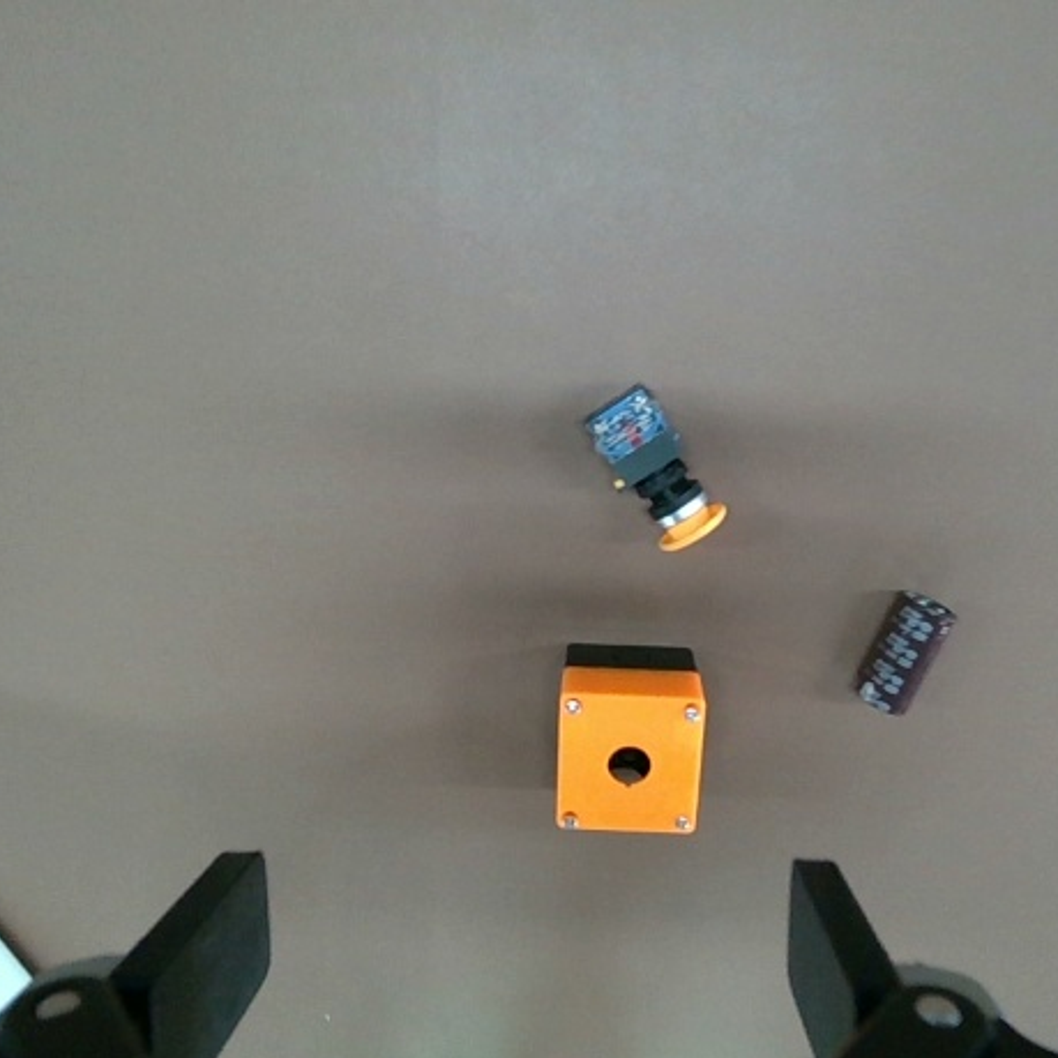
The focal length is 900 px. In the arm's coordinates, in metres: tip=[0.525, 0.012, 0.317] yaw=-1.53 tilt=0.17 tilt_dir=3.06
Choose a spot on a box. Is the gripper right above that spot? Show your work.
Box: at (635, 754)
Going straight down, the gripper lands at: (580, 500)
Offset right in the image ≈ 0.027 m
Offset up in the image ≈ -0.129 m
Image right, in the arm's axes = (cos(yaw), sin(yaw)) = (cos(-1.53), sin(-1.53)) = (0.041, -0.999)
Image up, in the arm's axes = (-sin(yaw), cos(yaw)) = (0.999, 0.041)
Move = offset right * image right + offset up * image up = 0.027 * (0.041, -0.999) + (-0.129) * (0.999, 0.041) = (-0.128, -0.032) m
Target = tip + move = (0.525, 0.012) + (-0.128, -0.032) = (0.397, -0.020) m
Length of the move = sqrt((-0.128)^2 + (-0.032)^2) = 0.132 m
Lined up (within 0.02 m)? 0.132 >= 0.02, so no
